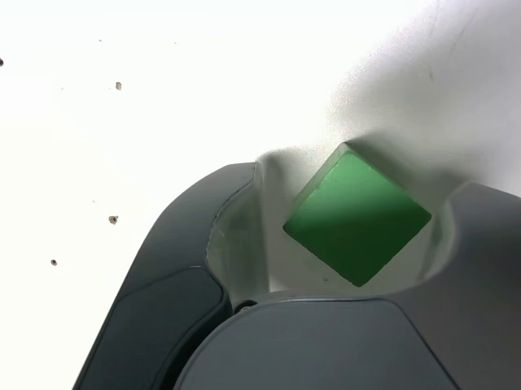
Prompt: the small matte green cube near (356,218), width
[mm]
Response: I'd say 41 mm.

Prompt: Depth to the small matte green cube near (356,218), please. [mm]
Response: I'd estimate 124 mm.

